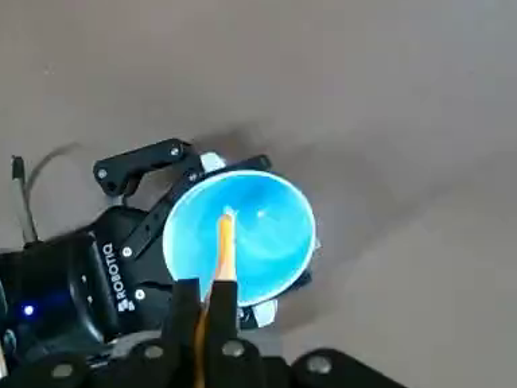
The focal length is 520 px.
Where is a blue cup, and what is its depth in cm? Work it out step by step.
Pixel: (273, 218)
Opposite edges: (168, 217), (312, 253)
Apparent span = √((312 - 168)² + (253 - 217)²) = 148 px
True span ≈ 7.9 cm
Depth = focal length · true span / apparent span = 520 · 7.9 / 148 = 27.8 cm
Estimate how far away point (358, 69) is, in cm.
34.1
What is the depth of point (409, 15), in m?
0.33
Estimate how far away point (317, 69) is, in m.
0.35
